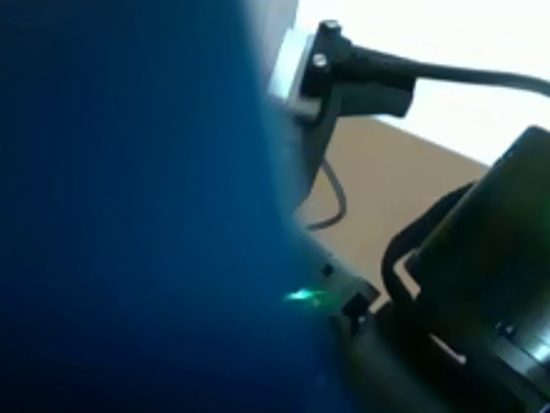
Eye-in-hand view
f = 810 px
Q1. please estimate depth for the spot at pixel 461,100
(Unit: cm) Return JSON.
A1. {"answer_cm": 94.1}

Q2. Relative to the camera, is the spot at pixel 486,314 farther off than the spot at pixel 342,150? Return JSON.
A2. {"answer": false}

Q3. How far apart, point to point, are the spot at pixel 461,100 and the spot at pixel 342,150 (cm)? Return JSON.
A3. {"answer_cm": 15.4}

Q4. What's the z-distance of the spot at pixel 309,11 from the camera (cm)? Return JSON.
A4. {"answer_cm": 95.4}

